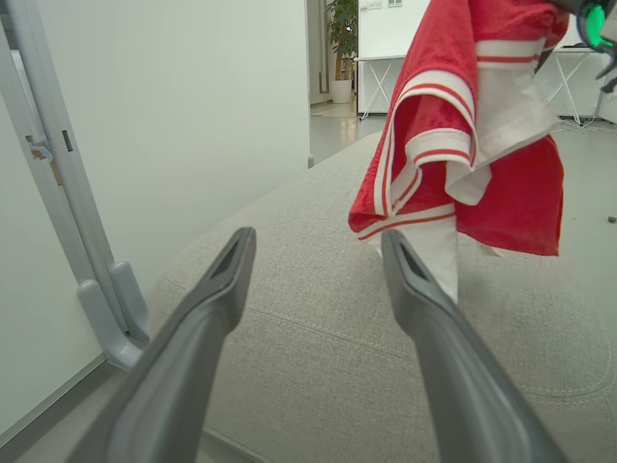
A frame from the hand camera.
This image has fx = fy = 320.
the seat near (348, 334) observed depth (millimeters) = 307
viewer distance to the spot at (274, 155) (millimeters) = 1099
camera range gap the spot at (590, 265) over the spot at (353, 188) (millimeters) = 470
